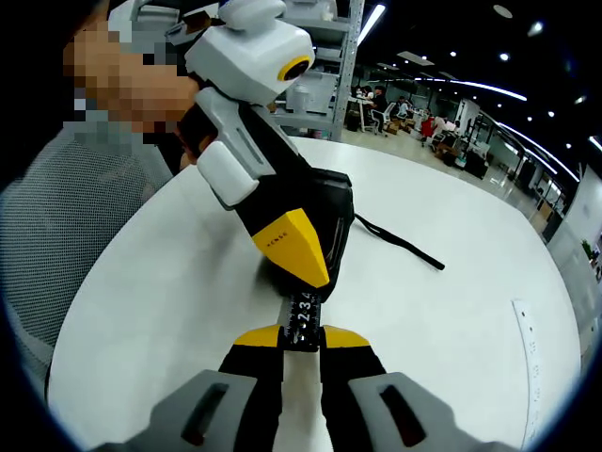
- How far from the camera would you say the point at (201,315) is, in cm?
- 13.4 centimetres
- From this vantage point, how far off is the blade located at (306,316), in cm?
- 12.1 centimetres
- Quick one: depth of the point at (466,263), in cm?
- 20.6 centimetres
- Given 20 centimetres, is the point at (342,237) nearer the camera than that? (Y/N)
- Y
